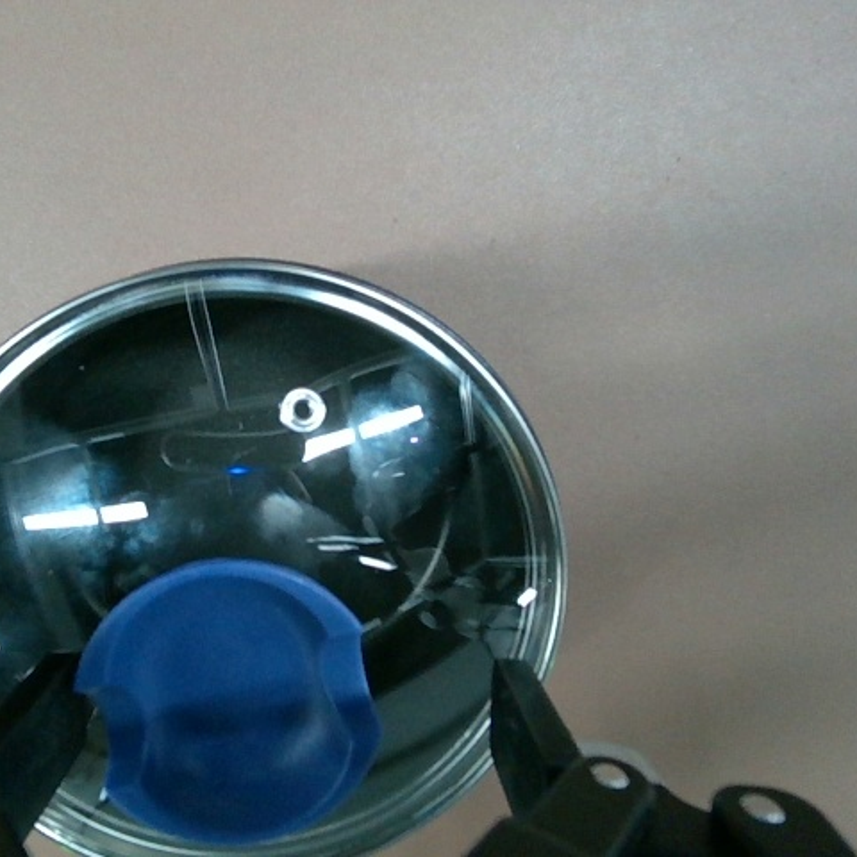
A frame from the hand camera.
Query: Along the gripper's pointing direction, would the lid seen at (277, 418) lie beyond a 4.2 cm advance? (yes/no)
Result: No.
Query: Where do I need to move, side to side and up and down, to be pointing at the lid seen at (277, 418)?
Result: Left by 0.4 cm, up by 6.5 cm.
